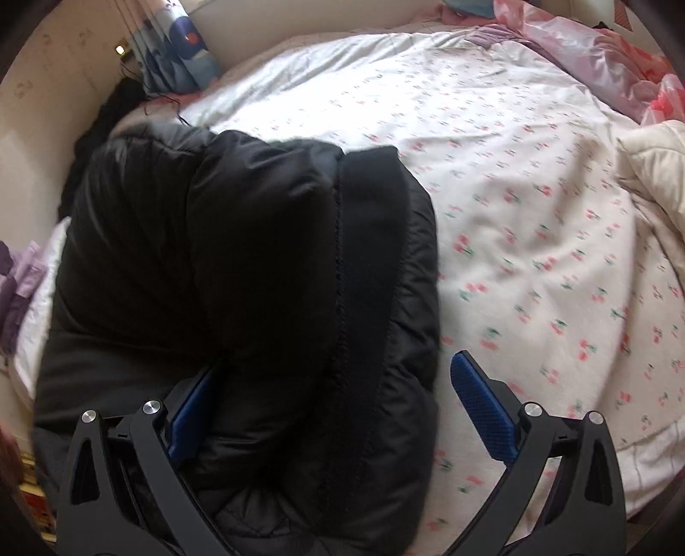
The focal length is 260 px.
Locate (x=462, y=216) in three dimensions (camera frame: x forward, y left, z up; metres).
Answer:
(0.218, -0.112, 0.058)

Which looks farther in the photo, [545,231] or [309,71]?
[309,71]

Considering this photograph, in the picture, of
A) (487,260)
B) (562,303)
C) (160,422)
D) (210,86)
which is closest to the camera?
(160,422)

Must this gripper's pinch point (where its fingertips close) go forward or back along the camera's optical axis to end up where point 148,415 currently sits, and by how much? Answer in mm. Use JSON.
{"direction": "back", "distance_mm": 70}

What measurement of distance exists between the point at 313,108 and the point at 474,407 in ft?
1.76

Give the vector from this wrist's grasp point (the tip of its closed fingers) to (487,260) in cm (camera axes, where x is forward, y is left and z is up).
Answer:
(5.3, -11.4, 5.2)

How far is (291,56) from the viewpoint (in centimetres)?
62.7

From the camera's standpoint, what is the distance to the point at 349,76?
493 millimetres

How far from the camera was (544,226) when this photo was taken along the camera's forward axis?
0.572 ft

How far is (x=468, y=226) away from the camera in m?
0.21

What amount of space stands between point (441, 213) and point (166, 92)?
4.254 ft

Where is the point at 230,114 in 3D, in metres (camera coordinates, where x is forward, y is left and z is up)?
(0.616, 0.324, 0.491)

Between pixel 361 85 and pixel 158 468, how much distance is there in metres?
0.62

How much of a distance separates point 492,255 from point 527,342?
0.08m

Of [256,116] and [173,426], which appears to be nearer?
[173,426]

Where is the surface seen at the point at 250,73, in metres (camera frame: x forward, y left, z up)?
(0.690, 0.321, 0.746)

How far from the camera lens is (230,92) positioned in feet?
2.18

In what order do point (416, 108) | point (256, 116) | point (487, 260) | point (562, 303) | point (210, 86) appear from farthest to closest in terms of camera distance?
point (210, 86) > point (256, 116) > point (416, 108) > point (487, 260) > point (562, 303)

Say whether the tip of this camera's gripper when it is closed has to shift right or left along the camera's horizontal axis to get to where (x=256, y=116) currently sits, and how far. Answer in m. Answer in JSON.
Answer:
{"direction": "left", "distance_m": 0.202}

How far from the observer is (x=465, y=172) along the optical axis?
245 mm

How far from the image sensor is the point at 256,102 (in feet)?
1.94

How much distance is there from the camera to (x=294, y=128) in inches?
16.30

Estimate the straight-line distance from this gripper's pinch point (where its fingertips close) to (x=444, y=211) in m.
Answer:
0.17

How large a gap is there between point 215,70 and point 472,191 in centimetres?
123.0

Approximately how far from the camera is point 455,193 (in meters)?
0.23

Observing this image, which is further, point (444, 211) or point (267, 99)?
point (267, 99)

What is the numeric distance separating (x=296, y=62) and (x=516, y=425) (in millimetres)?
932
